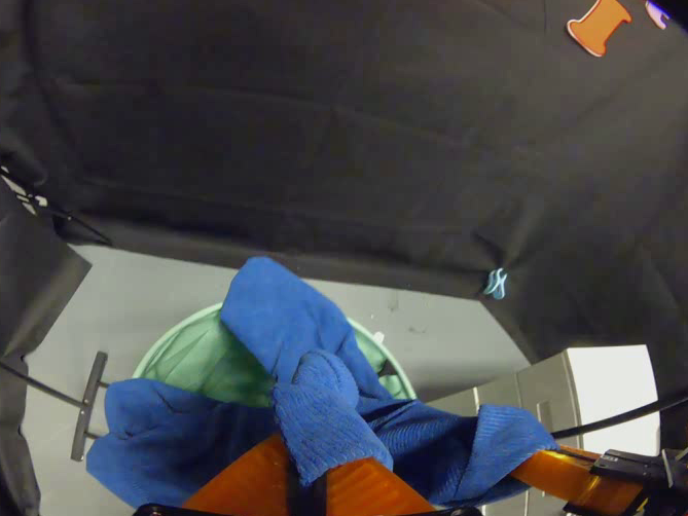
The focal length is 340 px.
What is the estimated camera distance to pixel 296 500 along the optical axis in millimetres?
80

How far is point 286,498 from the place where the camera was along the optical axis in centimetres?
8.0

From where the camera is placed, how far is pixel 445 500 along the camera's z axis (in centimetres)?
12.1

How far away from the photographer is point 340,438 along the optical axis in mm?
115

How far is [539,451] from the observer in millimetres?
126

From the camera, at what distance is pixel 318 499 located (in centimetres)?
8.1

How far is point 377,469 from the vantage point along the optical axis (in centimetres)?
10.2
